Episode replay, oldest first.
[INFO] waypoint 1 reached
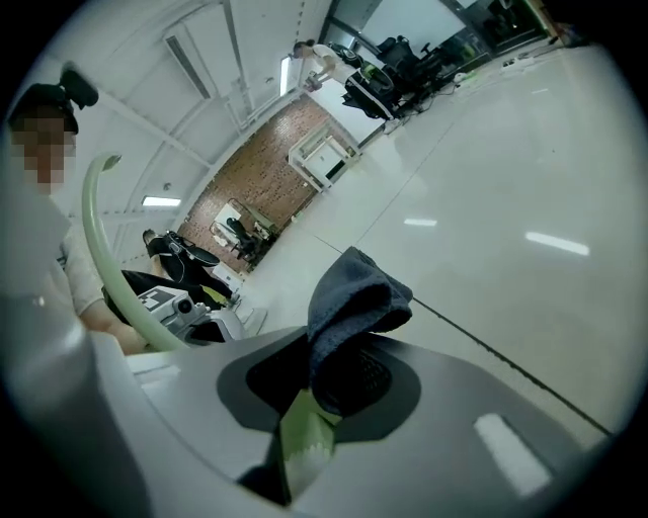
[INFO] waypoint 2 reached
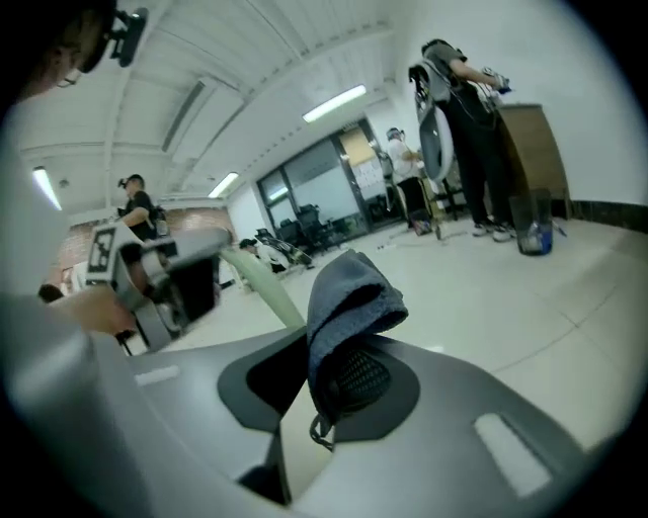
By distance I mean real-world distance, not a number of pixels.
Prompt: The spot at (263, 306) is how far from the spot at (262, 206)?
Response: about 12.2 feet

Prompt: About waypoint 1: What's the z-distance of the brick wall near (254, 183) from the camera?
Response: about 11.7 feet

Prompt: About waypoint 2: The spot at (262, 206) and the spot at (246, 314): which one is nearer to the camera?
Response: the spot at (246, 314)

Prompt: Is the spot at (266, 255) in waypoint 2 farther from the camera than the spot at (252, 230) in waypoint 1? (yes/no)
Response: no

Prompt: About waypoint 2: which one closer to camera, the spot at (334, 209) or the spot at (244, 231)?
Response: the spot at (334, 209)

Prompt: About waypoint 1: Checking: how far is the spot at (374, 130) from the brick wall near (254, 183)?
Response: about 11.0 feet

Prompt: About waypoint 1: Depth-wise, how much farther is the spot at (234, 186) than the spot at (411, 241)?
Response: about 10.6 feet

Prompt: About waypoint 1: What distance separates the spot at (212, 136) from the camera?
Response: about 8.5 feet

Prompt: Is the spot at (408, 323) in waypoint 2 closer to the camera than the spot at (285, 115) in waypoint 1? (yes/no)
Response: yes

